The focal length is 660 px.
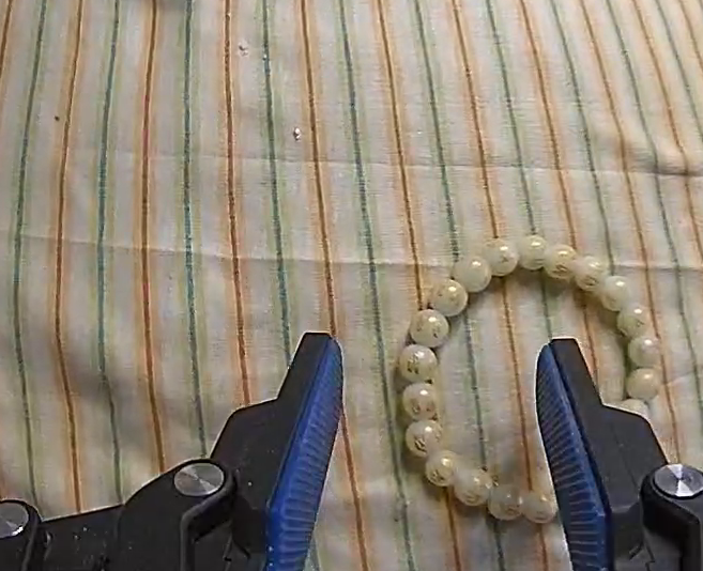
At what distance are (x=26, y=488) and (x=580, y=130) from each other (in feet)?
0.488

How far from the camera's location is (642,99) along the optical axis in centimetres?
15.5

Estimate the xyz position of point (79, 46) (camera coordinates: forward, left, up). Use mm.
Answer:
(136, 64, 52)

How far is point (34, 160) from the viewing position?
5.10 inches

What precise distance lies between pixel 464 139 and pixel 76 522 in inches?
4.40

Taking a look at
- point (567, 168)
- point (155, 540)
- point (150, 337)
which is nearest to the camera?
point (155, 540)

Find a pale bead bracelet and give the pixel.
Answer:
[519,381]

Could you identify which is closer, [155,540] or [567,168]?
[155,540]

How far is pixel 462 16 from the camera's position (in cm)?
15.2

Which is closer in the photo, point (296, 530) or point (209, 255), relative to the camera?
point (296, 530)

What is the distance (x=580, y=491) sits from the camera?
0.083m

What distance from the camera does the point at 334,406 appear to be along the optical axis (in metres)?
0.115

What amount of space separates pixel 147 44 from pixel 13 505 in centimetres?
10.4

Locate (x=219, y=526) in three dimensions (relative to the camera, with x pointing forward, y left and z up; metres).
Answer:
(0.081, 0.017, -0.031)

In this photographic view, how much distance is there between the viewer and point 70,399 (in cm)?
12.3

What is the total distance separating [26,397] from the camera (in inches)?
4.76

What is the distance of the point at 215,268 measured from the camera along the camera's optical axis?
13.2 cm

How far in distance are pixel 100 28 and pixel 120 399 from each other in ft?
0.272
